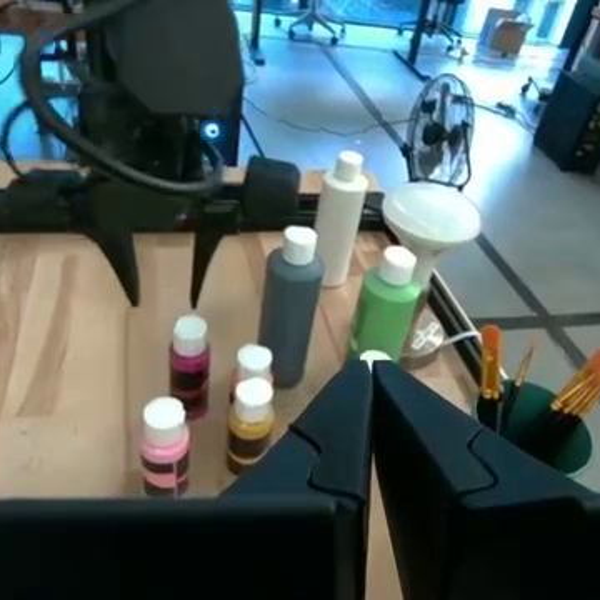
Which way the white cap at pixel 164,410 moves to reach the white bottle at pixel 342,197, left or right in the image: right.
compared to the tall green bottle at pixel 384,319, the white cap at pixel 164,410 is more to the left in this shot.
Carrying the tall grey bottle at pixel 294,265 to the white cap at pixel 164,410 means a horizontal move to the left in the frame.
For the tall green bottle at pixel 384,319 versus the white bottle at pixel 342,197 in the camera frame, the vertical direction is down.
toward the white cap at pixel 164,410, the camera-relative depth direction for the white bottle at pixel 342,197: closer
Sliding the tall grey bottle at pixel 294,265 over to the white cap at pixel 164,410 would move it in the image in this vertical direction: down.
